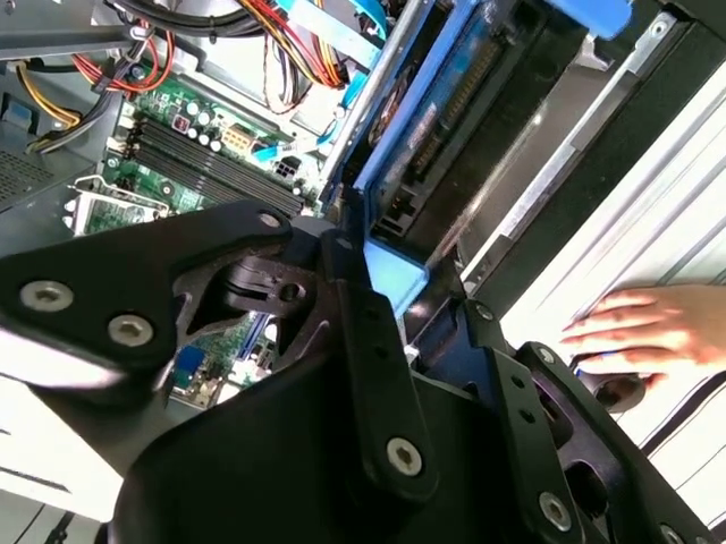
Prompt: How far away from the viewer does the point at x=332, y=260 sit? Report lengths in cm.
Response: About 10.7 cm.

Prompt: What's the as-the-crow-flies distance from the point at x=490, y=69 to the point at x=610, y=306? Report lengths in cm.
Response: The distance is about 33.4 cm.

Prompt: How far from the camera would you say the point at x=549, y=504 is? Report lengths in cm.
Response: 6.9 cm.

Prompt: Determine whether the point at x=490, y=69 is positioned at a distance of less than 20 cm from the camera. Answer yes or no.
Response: Yes.

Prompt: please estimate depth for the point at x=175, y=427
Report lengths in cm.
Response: 6.2 cm or so.

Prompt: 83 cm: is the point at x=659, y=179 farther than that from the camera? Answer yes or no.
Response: No.

